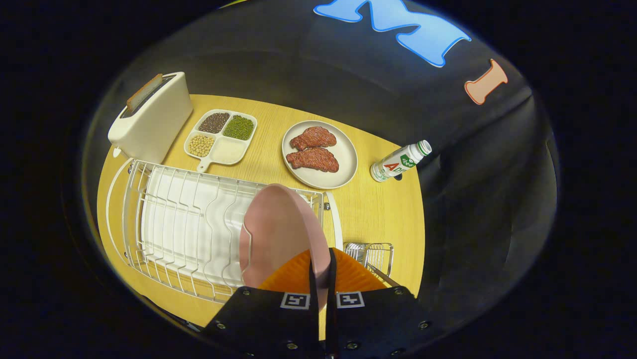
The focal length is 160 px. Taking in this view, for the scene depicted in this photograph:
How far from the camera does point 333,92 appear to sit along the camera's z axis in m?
0.389

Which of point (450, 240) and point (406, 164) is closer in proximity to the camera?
point (406, 164)

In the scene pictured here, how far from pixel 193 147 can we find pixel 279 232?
0.994ft

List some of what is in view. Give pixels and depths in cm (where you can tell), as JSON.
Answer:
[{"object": "cream toaster", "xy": [152, 117]}, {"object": "small wire basket", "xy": [375, 255]}, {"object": "round wooden table", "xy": [383, 209], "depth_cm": 44.2}, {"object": "small bottle", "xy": [400, 161], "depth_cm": 36.2}, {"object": "grey plate", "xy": [348, 172], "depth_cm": 41.5}, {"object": "pink plate", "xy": [278, 230], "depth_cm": 20.0}]

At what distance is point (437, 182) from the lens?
0.728m

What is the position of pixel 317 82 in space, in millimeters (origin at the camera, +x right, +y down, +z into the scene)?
(-16, -320, 355)

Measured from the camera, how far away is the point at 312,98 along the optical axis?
412 millimetres

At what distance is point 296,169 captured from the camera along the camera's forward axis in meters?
0.367

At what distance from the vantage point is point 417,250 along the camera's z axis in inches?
17.33

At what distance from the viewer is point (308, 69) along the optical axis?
31.2 cm

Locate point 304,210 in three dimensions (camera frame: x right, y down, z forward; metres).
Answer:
(-0.016, 0.024, 0.135)

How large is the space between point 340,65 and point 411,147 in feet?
0.966

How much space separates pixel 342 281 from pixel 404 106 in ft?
1.759

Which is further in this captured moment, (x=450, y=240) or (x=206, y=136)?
(x=450, y=240)

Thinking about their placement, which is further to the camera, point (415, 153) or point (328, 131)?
point (328, 131)

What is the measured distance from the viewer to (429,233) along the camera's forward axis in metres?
0.710

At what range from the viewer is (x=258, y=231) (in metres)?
0.225

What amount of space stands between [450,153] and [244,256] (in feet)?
3.136
